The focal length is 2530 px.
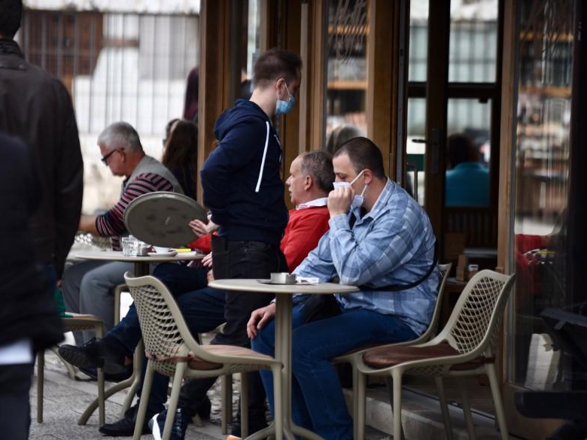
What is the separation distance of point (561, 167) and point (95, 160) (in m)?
14.7

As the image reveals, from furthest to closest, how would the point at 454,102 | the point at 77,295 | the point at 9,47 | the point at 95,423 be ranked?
the point at 454,102 → the point at 77,295 → the point at 95,423 → the point at 9,47

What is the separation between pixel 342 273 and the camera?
10507mm

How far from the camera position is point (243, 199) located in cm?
1116

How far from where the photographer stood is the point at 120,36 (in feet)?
83.5

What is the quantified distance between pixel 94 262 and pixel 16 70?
8515 millimetres

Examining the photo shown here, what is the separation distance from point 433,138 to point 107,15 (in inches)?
354

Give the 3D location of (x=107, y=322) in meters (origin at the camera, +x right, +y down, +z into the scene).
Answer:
(-1.17, 0.65, 15.97)

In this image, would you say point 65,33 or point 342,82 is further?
point 65,33

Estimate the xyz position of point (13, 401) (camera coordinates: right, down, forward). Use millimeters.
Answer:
(-622, 403, 5607)

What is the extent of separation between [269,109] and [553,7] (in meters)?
1.38

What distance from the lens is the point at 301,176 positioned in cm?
1220

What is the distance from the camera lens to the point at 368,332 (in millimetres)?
10734

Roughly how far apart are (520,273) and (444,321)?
3.18 meters

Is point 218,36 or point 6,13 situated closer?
point 6,13

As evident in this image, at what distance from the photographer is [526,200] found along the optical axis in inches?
450

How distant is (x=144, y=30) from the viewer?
2535 cm

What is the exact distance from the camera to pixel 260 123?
437 inches

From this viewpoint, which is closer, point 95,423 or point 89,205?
point 95,423

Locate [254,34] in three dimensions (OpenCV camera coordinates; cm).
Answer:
(-27, -130, 1766)

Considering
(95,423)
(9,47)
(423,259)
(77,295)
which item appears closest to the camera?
(9,47)

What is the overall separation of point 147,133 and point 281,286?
597 inches

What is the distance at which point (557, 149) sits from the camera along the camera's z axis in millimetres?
10864
